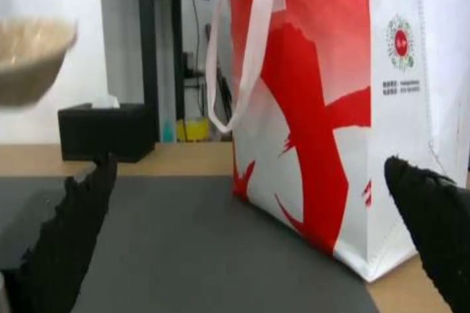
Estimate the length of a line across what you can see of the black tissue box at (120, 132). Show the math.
True span ≈ 22.6 cm
Edges: (59, 132), (154, 133)
Span in the image = √((154 - 59)² + (133 - 132)²) = 95 px
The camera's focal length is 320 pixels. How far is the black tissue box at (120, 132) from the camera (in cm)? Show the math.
Distance = focal length × true span / span in the image = 320 × 22.6 / 95 = 76.1 cm
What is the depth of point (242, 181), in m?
0.505
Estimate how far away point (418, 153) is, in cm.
35.7
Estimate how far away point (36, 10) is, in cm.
89.1
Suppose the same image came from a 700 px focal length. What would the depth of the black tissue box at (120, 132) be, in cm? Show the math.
Distance = focal length × true span / span in the image = 700 × 22.6 / 95 = 166.5 cm
